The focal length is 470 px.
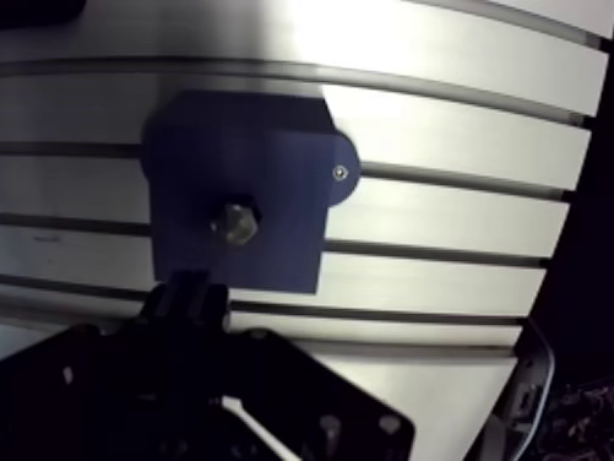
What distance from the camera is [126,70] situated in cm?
23.0

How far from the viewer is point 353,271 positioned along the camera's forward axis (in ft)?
0.949

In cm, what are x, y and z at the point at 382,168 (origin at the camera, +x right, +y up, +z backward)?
(4.3, 3.5, -26.4)

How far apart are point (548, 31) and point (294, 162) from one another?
0.175m

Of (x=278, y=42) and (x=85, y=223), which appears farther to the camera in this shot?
(x=85, y=223)

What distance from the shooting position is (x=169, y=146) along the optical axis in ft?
0.584

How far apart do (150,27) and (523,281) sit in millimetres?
280

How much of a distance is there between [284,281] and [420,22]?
148 millimetres

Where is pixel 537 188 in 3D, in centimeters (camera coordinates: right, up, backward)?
(14.7, 2.7, -27.3)

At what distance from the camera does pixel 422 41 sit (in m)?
0.225

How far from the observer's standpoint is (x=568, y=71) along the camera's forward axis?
9.13 inches

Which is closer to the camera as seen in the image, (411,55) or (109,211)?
(411,55)

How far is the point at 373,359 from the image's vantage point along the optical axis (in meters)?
0.312

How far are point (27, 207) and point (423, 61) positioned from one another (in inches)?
9.91

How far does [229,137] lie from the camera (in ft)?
0.584

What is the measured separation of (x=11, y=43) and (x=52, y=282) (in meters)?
0.166

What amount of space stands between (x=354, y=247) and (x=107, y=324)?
178 millimetres

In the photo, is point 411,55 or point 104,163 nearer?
point 411,55

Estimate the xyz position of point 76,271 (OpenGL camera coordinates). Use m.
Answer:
(-0.152, -0.027, -0.284)

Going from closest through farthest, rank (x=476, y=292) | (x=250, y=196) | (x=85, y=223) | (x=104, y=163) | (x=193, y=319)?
1. (x=193, y=319)
2. (x=250, y=196)
3. (x=104, y=163)
4. (x=85, y=223)
5. (x=476, y=292)

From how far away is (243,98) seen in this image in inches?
8.72

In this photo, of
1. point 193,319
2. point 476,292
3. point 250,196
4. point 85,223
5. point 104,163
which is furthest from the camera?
point 476,292

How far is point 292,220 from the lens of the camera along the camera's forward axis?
0.194m
